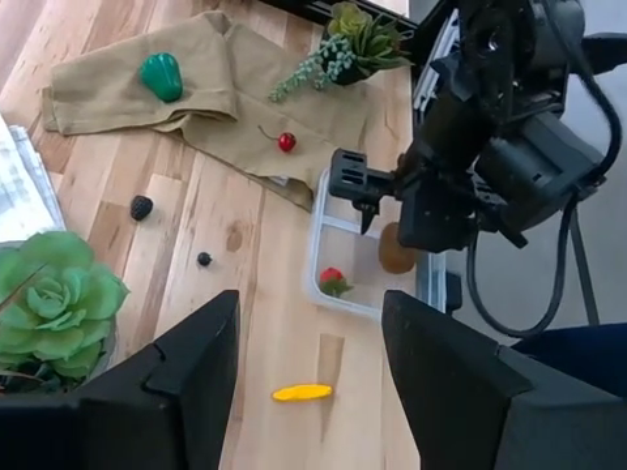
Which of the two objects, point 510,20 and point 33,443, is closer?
point 33,443

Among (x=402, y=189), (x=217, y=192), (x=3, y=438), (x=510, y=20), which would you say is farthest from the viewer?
(x=217, y=192)

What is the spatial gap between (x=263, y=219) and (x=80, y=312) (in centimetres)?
27.8

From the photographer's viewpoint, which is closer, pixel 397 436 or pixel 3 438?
pixel 3 438

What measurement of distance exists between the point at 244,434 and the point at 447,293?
281 millimetres

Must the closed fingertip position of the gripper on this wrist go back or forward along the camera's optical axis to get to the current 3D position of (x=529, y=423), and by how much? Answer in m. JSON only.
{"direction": "back", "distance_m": 0.052}

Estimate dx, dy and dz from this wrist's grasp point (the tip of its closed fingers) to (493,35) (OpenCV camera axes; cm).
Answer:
(12.3, -15.9, 19.6)

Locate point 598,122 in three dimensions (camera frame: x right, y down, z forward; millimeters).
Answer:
(1714, -681, 2678)

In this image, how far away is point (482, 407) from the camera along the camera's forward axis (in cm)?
6.8

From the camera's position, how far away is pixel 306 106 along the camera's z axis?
0.611 meters

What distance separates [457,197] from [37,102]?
0.462 metres

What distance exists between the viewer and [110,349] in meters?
0.284

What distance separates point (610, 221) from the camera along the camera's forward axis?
2320 millimetres

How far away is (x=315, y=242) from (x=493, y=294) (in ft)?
5.089

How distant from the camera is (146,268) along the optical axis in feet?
1.440

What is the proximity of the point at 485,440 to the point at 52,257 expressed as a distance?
288 mm

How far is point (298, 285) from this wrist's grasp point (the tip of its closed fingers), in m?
0.398

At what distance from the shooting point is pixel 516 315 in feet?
5.938

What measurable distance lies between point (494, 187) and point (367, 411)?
28.7 centimetres

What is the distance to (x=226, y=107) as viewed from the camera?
1.737 ft

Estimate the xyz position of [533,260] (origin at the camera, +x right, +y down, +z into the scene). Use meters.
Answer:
(0.983, 0.115, 1.973)

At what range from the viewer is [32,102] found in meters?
0.452

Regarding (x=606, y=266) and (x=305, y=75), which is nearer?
(x=305, y=75)

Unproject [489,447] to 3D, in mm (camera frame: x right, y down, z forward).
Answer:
(27, 32, 66)

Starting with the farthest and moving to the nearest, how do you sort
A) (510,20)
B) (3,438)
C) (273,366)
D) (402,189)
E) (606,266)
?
(606,266) > (273,366) > (402,189) > (510,20) > (3,438)

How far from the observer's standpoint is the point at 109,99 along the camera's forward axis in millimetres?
482

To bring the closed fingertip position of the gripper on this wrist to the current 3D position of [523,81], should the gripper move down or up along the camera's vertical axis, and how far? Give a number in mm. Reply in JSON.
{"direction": "up", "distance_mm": 128}
